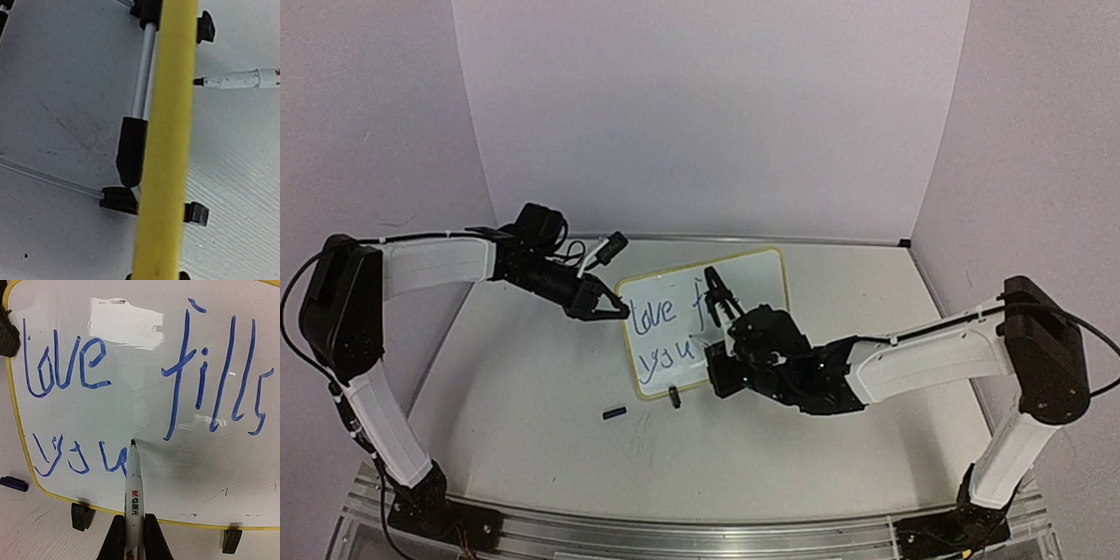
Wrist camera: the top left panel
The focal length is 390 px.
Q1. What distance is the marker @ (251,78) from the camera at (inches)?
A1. 7.5 in.

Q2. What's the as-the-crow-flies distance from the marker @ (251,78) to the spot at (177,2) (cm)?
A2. 13.6 cm.

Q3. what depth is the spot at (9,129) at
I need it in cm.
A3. 23.8 cm.

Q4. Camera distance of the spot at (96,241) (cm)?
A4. 24.6 cm.

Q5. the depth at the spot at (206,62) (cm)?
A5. 33.0 cm.

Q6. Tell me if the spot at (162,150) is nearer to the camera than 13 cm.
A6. Yes.

